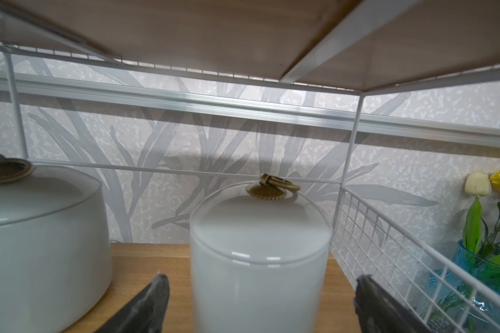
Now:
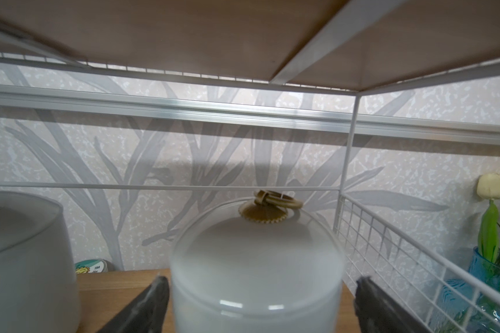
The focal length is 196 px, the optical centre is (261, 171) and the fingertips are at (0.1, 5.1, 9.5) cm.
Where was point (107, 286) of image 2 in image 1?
[131, 254]
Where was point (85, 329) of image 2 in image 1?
[115, 284]
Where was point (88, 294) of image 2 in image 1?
[116, 259]
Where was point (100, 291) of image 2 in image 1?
[125, 257]
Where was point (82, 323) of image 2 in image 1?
[112, 281]
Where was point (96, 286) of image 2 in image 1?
[121, 253]
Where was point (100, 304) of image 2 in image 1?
[126, 267]
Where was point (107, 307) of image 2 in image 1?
[132, 270]
